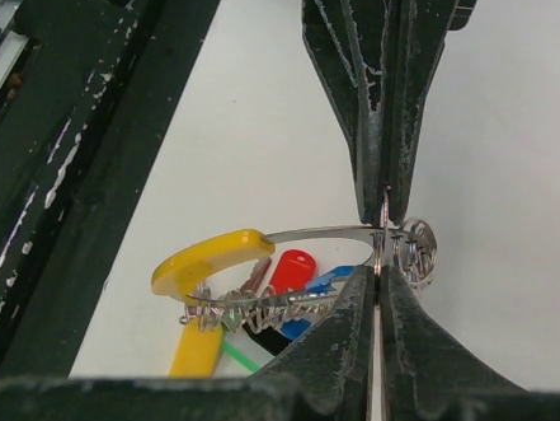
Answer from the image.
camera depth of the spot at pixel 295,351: 9 centimeters
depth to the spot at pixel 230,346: 31 centimeters
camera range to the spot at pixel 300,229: 35 centimeters
